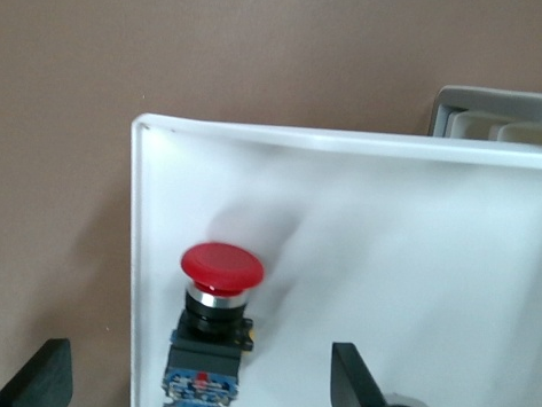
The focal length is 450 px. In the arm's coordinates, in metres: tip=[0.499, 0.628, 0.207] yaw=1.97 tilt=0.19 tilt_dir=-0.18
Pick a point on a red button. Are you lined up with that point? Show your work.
Red button: at (222, 269)
Going straight down, the gripper lands at: (220, 292)
Offset right in the image ≈ 0.001 m
Offset up in the image ≈ 0.009 m
Image right, in the arm's axes = (cos(yaw), sin(yaw)) = (cos(1.97), sin(1.97)) = (-0.389, 0.921)
Image up, in the arm's axes = (-sin(yaw), cos(yaw)) = (-0.921, -0.389)
Move = offset right × image right + offset up × image up = 0.001 × (-0.389, 0.921) + 0.009 × (-0.921, -0.389) = (-0.009, -0.003) m
Target = tip + move = (0.499, 0.628) + (-0.009, -0.003) = (0.490, 0.625) m
Distance to move = √((-0.009)² + (-0.003)²) = 0.009 m
Lined up (within 0.02 m)? 0.009 < 0.02, so yes
